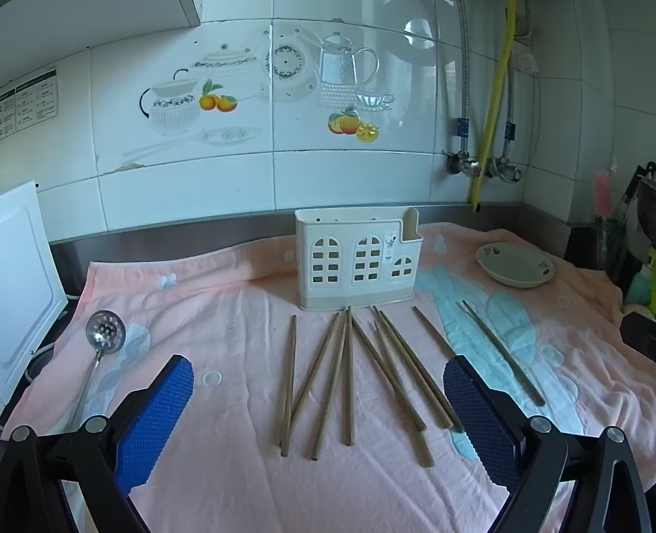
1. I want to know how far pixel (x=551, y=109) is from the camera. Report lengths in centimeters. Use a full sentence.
In camera coordinates, pixel (x=551, y=109) has a depth of 55.0cm.
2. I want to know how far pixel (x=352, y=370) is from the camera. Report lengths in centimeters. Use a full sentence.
In camera coordinates, pixel (x=352, y=370) has a depth of 35.4cm.
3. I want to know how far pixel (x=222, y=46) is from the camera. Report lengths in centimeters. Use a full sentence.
In camera coordinates, pixel (x=222, y=46) has a depth of 40.1cm.
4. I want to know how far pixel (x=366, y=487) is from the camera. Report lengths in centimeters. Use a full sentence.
In camera coordinates, pixel (x=366, y=487) has a depth of 22.3cm.
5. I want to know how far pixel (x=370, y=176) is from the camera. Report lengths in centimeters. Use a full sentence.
In camera coordinates, pixel (x=370, y=176) has a depth of 58.2cm.
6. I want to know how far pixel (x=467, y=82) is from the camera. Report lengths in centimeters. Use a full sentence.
In camera coordinates, pixel (x=467, y=82) has a depth of 49.8cm.
